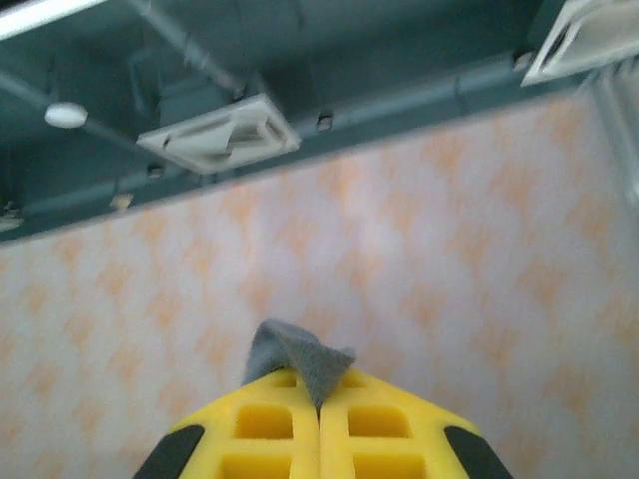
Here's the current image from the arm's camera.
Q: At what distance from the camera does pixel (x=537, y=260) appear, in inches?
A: About 18 in.
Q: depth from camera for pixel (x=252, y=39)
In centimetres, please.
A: Pixel (x=252, y=39) sits about 297 cm away.
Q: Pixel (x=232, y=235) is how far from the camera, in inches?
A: Pixel (x=232, y=235) sits about 21 in away.
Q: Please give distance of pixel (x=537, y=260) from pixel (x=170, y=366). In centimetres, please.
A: About 50 cm.
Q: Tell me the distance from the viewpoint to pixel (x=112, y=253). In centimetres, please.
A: Pixel (x=112, y=253) sits about 58 cm away.
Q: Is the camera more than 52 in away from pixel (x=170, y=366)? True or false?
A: false
